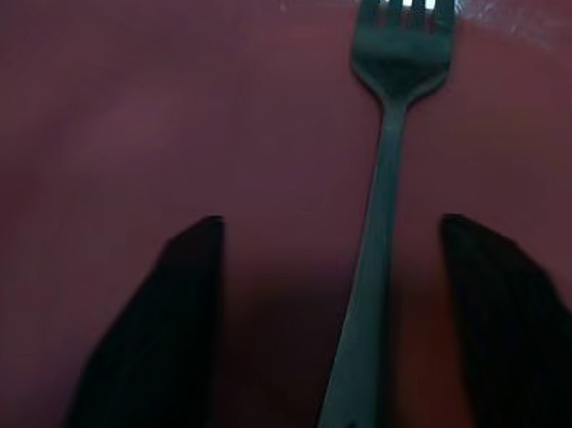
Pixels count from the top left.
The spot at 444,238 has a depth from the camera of 9.9 cm.
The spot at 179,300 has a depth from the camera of 8.0 cm.
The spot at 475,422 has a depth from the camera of 8.6 cm.
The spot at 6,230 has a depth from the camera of 11.1 cm.
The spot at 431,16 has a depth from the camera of 13.6 cm.
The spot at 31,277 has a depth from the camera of 10.8 cm.
